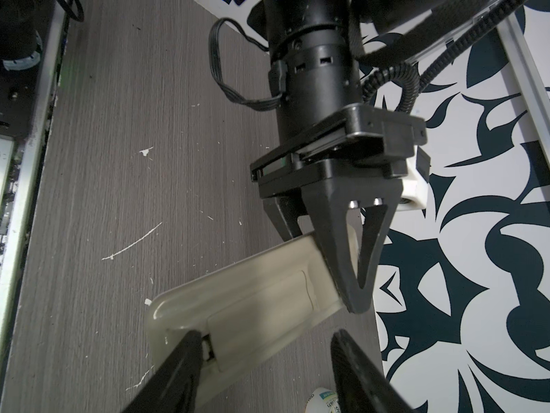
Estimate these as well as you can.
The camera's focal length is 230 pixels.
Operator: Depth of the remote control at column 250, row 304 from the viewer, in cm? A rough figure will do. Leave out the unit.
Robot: 11
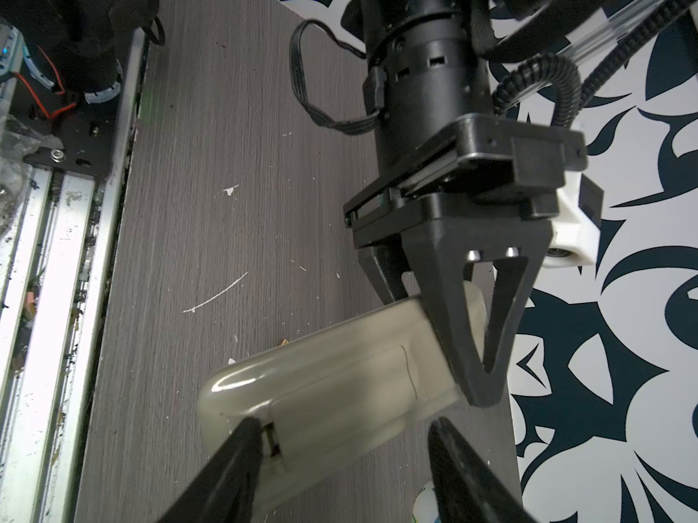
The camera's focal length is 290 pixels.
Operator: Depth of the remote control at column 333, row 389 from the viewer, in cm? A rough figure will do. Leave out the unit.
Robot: 11
